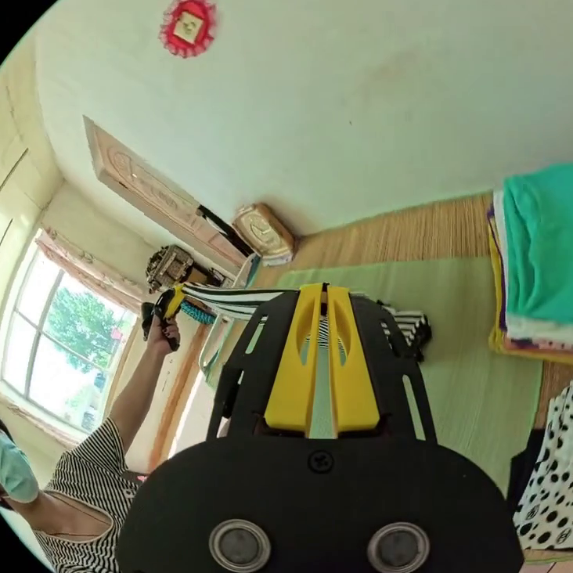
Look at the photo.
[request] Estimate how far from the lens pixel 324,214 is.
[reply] I'd say 1012 mm.
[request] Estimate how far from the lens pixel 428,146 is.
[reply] I'd say 494 mm.
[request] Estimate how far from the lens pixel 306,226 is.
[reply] I'd say 1152 mm.
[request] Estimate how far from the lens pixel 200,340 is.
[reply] I'd say 3305 mm.
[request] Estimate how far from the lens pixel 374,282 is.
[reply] I'd say 703 mm.
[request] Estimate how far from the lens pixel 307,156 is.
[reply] I'd say 756 mm.
